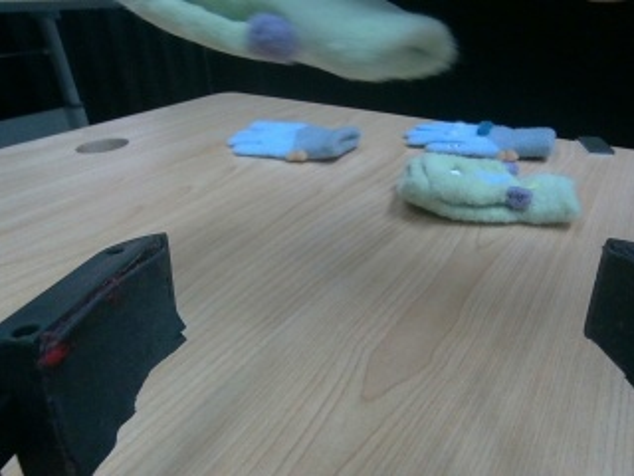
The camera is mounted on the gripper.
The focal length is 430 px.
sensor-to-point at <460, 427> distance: 149 millimetres
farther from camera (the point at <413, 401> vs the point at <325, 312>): the point at <325, 312>
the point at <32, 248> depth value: 274 millimetres
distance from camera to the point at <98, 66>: 1751 millimetres
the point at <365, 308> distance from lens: 207 millimetres
